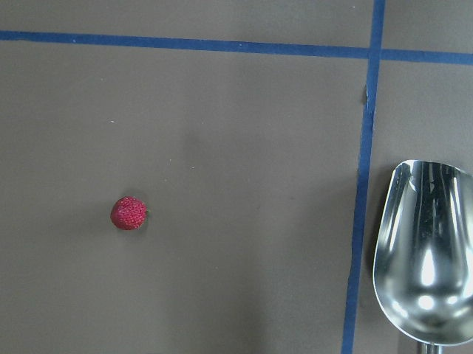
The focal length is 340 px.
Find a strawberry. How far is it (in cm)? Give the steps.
Position in the image: (128, 212)
Edge pixels: (114, 206), (144, 221)
Size in pixels = √((144 − 114)² + (221 − 206)²) = 34 px
Actual size ≈ 2.9 cm
Depth = focal length × actual size / size in pixels = 340 × 2.9 / 34 = 29.0 cm
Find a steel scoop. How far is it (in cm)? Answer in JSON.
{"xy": [423, 268], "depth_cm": 29.0}
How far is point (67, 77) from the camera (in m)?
0.334
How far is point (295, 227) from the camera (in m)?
0.316
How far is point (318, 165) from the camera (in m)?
0.313
